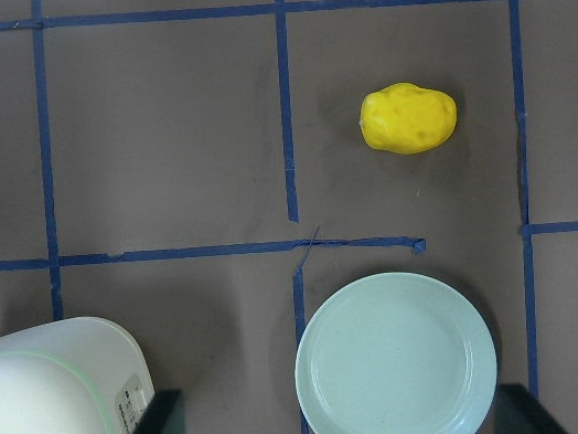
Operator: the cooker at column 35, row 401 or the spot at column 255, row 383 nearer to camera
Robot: the cooker at column 35, row 401
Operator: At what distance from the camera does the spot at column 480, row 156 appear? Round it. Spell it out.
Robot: fifty-two centimetres
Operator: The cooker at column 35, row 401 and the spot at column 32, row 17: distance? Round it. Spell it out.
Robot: thirty-eight centimetres
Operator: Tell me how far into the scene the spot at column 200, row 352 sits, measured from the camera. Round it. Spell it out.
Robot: fifty-three centimetres
